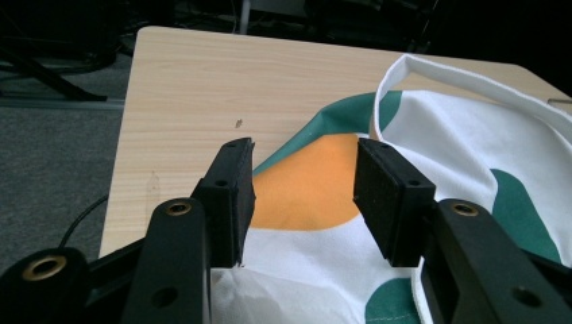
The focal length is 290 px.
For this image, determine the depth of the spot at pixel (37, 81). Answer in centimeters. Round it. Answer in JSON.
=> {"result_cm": 114}
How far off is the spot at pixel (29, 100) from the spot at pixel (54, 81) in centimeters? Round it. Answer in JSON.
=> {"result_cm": 12}
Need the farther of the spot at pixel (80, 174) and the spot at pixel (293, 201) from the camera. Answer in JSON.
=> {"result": "spot at pixel (80, 174)"}
